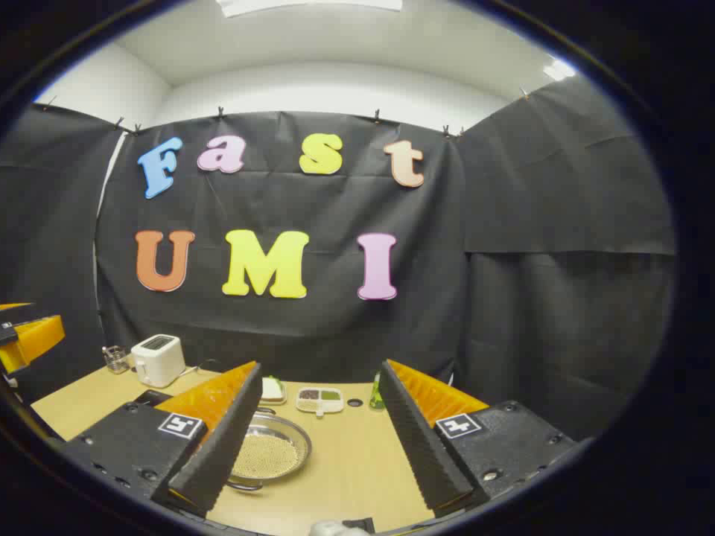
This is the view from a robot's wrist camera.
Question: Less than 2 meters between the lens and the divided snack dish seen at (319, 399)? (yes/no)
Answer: Yes.

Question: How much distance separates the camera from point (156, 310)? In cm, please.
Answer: 73.7 centimeters.

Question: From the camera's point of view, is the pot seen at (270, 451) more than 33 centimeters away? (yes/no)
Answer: Yes.

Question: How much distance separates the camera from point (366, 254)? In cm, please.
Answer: 100.2 centimeters.

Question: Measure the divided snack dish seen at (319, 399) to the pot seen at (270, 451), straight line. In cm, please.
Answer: 30.1 centimeters.

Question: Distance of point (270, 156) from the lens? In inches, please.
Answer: 38.2 inches.

